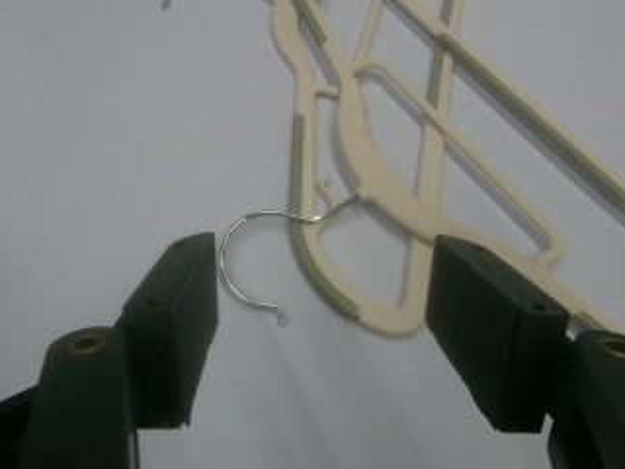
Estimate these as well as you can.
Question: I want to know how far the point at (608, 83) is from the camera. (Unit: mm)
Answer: 296

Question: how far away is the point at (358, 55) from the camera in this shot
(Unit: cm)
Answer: 27.5

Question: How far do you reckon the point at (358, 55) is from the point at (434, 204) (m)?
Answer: 0.116

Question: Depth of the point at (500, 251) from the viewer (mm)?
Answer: 216

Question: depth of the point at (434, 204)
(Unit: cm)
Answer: 22.6

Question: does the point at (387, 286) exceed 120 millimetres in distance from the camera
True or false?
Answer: True.

